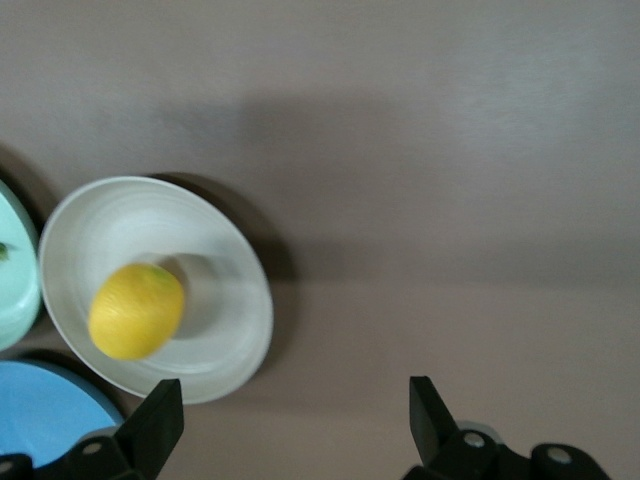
[request] How distant is the spot at (x=398, y=353) from the lemon at (x=137, y=311) in inches? Round it.
[reply] 8
[request] In this picture, how far from the camera is the spot at (x=303, y=279) in inches? Round it.
[reply] 12
[request] Camera-wise, the spot at (x=553, y=325) or the spot at (x=532, y=18), which is closer?
[reply] spot at (x=532, y=18)
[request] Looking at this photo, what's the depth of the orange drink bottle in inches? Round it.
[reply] not in the image
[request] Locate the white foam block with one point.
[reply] not in the image
